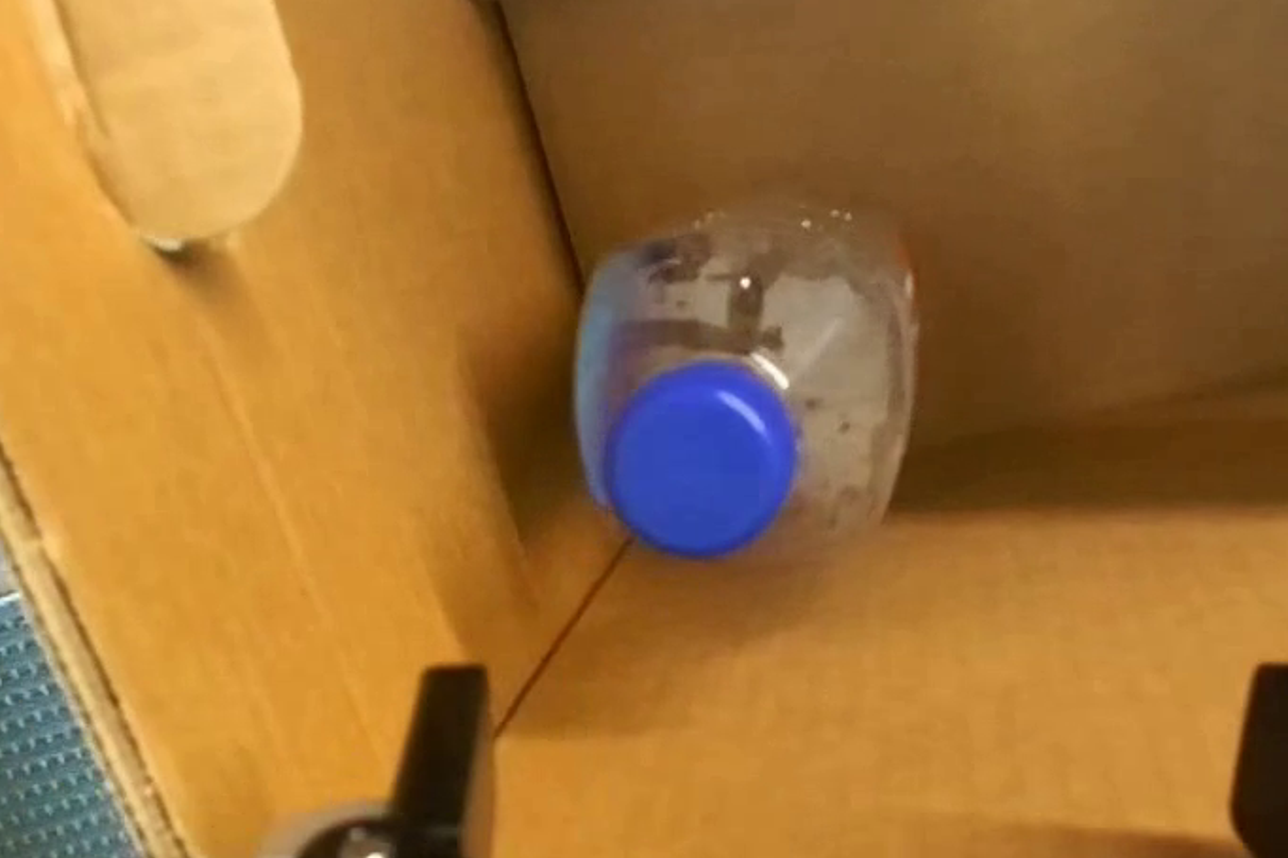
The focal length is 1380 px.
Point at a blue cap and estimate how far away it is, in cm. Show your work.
Pixel: (705, 456)
Edge pixels: (701, 361), (701, 556)
Size in the image = 556 - 361 = 195 px
Actual size ≈ 3.1 cm
Depth = focal length · actual size / size in the image = 1380 · 3.1 / 195 = 21.9 cm
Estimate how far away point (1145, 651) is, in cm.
22.7
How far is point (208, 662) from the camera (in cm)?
18.6
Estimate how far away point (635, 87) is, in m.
0.367
